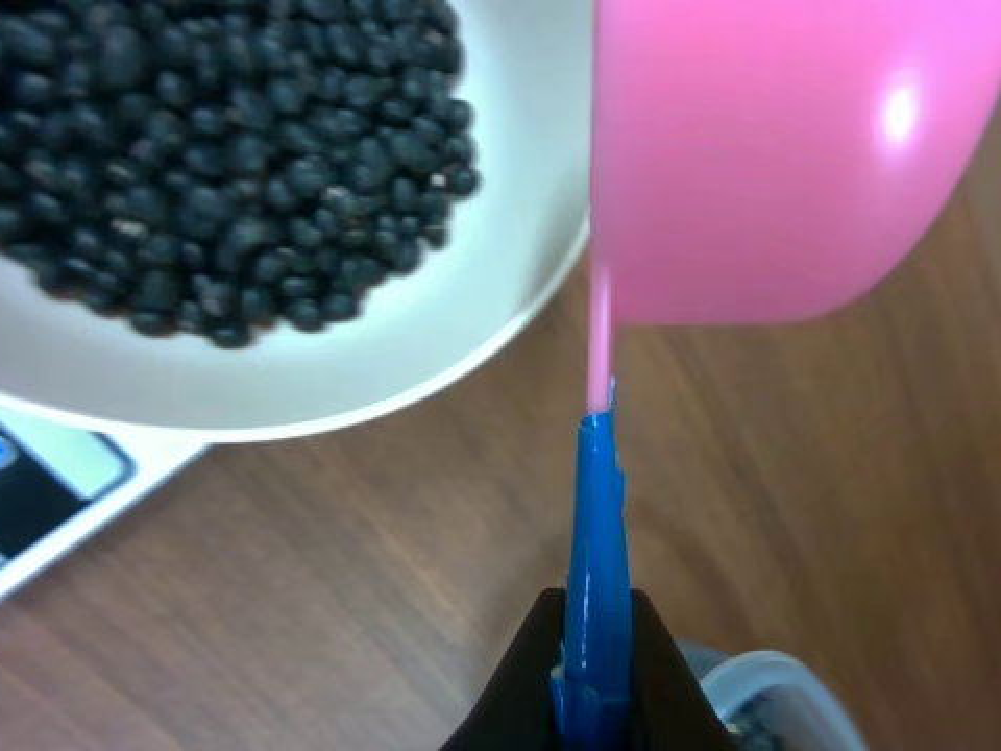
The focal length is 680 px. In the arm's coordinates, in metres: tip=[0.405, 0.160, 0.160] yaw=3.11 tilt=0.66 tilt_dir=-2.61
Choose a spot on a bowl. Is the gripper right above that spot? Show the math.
Bowl: at (53, 361)
Spot straight below the gripper: (332, 434)
Error right in the image ≈ -0.067 m
Error up in the image ≈ 0.033 m
Image right, in the arm's axes = (cos(yaw), sin(yaw)) = (cos(3.11), sin(3.11)) = (-1.000, 0.032)
Image up, in the arm's axes = (-sin(yaw), cos(yaw)) = (-0.032, -1.000)
Move = error right × image right + error up × image up = -0.067 × (-1.000, 0.032) + 0.033 × (-0.032, -1.000) = (0.066, -0.035) m
Goal = tip + move = (0.405, 0.160) + (0.066, -0.035) = (0.471, 0.125) m
Length of the move = √(0.066² + (-0.035)²) = 0.075 m
Lined up (within 0.02 m)? 0.075 ≥ 0.02, so no
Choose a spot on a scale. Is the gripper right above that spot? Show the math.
Scale: at (40, 478)
Spot straight below the gripper: (332, 434)
Error right in the image ≈ -0.078 m
Error up in the image ≈ -0.001 m
Image right, in the arm's axes = (cos(yaw), sin(yaw)) = (cos(3.11), sin(3.11)) = (-1.000, 0.032)
Image up, in the arm's axes = (-sin(yaw), cos(yaw)) = (-0.032, -1.000)
Move = error right × image right + error up × image up = -0.078 × (-1.000, 0.032) + (-0.001) × (-0.032, -1.000) = (0.078, -0.001) m
Goal = tip + move = (0.405, 0.160) + (0.078, -0.001) = (0.483, 0.159) m
Length of the move = √(0.078² + (-0.001)²) = 0.078 m
Lined up (within 0.02 m)? 0.078 ≥ 0.02, so no
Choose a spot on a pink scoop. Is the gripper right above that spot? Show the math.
Pink scoop: at (791, 111)
Spot straight below the gripper: (332, 434)
Error right in the image ≈ 0.013 m
Error up in the image ≈ 0.066 m
Image right, in the arm's axes = (cos(yaw), sin(yaw)) = (cos(3.11), sin(3.11)) = (-1.000, 0.032)
Image up, in the arm's axes = (-sin(yaw), cos(yaw)) = (-0.032, -1.000)
Move = error right × image right + error up × image up = 0.013 × (-1.000, 0.032) + 0.066 × (-0.032, -1.000) = (-0.015, -0.066) m
Goal = tip + move = (0.405, 0.160) + (-0.015, -0.066) = (0.390, 0.094) m
Length of the move = √((-0.015)² + (-0.066)²) = 0.068 m
Lined up (within 0.02 m)? 0.068 ≥ 0.02, so no
